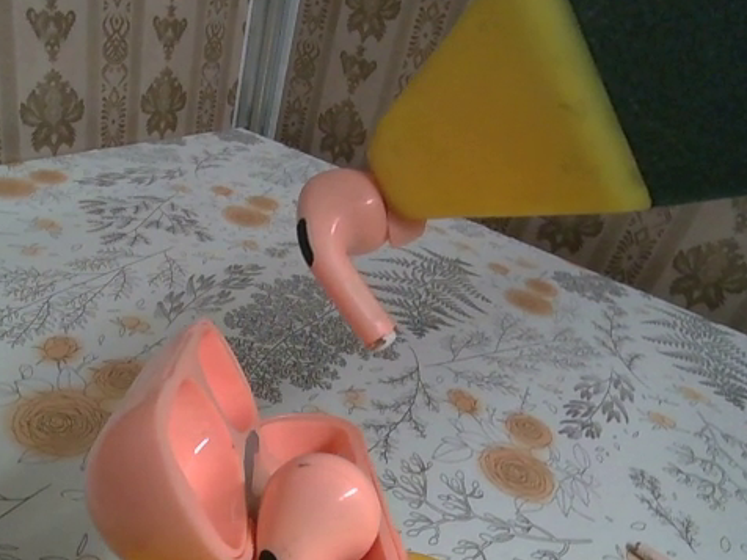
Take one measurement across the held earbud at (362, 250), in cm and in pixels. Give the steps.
True span ≈ 1.8 cm
Endpoints: (319, 282), (405, 219)
Span in the image = √((405 − 319)² + (282 − 219)²) = 107 px
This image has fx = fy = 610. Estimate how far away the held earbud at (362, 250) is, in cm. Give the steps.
Distance = focal length × true span / span in the image = 610 × 1.8 / 107 = 10.3 cm
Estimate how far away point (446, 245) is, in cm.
55.0
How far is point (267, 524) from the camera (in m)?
0.071
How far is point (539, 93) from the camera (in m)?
0.074
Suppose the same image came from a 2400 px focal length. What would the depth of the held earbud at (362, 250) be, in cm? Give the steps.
Distance = focal length × true span / span in the image = 2400 × 1.8 / 107 = 40.4 cm
